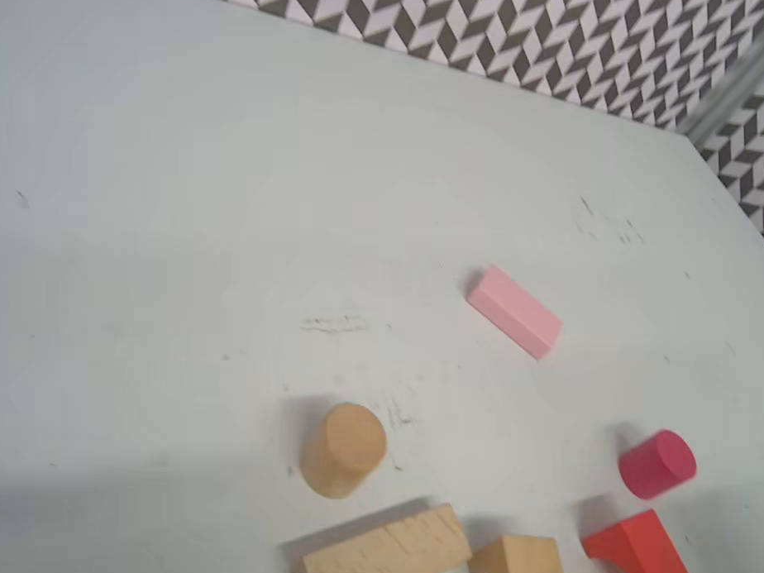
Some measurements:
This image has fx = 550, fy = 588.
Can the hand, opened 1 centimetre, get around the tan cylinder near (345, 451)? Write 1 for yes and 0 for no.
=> 0
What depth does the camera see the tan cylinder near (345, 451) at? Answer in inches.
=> The depth is 8.9 inches.
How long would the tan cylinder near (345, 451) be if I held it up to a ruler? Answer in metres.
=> Roughly 0.040 metres.
